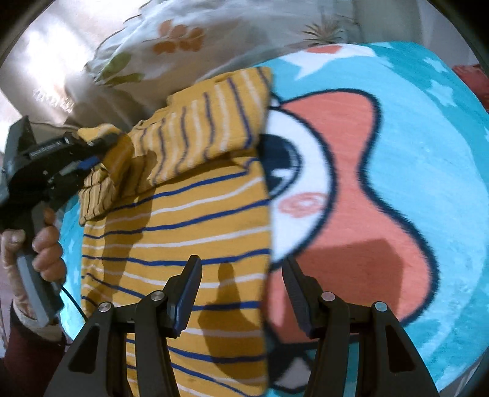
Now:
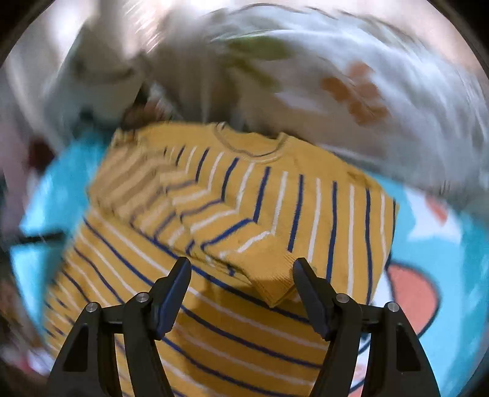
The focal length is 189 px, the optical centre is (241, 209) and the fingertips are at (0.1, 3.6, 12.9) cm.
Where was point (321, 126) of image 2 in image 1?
[182, 72]
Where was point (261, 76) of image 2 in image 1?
[129, 77]
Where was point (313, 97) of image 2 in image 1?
[160, 63]
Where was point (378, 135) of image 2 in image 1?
[213, 45]
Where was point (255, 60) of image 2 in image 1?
[119, 72]
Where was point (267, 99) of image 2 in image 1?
[144, 85]
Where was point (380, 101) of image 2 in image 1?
[189, 28]
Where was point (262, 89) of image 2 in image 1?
[137, 83]
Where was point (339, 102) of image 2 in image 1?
[173, 52]
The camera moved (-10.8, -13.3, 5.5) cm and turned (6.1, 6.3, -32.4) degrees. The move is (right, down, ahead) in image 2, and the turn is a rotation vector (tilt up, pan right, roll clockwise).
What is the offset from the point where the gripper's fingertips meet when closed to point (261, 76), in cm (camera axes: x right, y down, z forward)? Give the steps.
In image 1: (129, 77)
Lens distortion: too large to triangulate
Estimated depth ≈ 21.3 cm
Right of the camera ≈ 2.8 cm
Down from the camera ≈ -18.7 cm
Offset = (right, down, depth) − fingertips = (2.8, -18.7, 21.3) − (0.1, 3.6, 12.9) = (2.7, -22.3, 8.4) cm
Between the fingers? no
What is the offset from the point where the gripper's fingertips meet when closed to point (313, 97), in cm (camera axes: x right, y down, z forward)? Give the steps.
In image 1: (160, 63)
Lens distortion: too large to triangulate
Estimated depth ≈ 20.0 cm
Right of the camera ≈ 9.3 cm
Down from the camera ≈ -14.6 cm
Offset = (right, down, depth) − fingertips = (9.3, -14.6, 20.0) − (0.1, 3.6, 12.9) = (9.2, -18.2, 7.1) cm
Between the fingers? no
